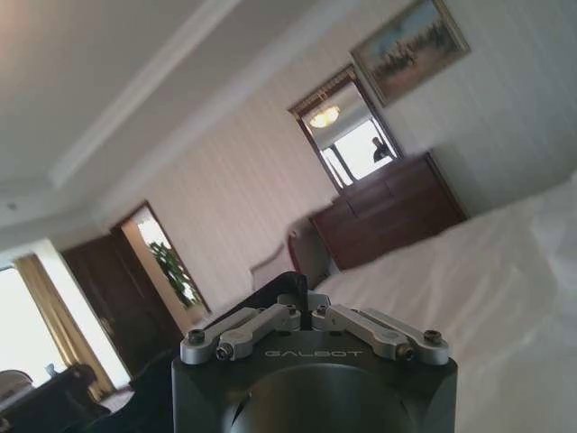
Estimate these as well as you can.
How far into the scene is the surface at 65,181, counting from the camera?
3.58 meters
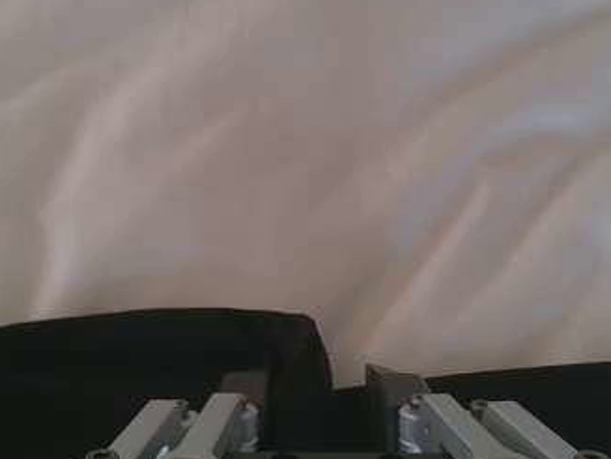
How far into the scene is the surface at 85,180, counting from the camera?
0.26 meters
